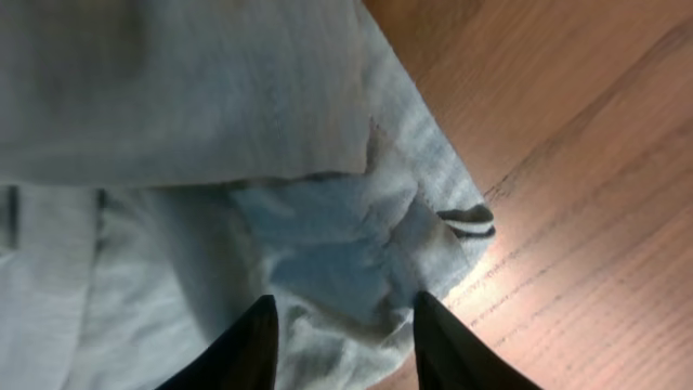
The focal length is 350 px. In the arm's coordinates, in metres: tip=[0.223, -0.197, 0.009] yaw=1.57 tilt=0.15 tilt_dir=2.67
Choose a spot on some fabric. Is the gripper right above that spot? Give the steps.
Fabric: at (338, 238)
Going straight down, the gripper lands at: (339, 284)
Error right in the image: about 0.000 m
Error up in the image: about 0.015 m
Image right, in the arm's axes = (cos(yaw), sin(yaw)) = (cos(1.57), sin(1.57)) = (0.001, 1.000)
Image up, in the arm's axes = (-sin(yaw), cos(yaw)) = (-1.000, 0.001)
Move = error right * image right + error up * image up = 0.000 * (0.001, 1.000) + 0.015 * (-1.000, 0.001) = (-0.015, 0.000) m
Target = tip + move = (0.223, -0.197) + (-0.015, 0.000) = (0.208, -0.197) m
Distance to move = sqrt((-0.015)^2 + 0.000^2) = 0.015 m
Lined up (within 0.02 m)? 0.015 < 0.02, so yes
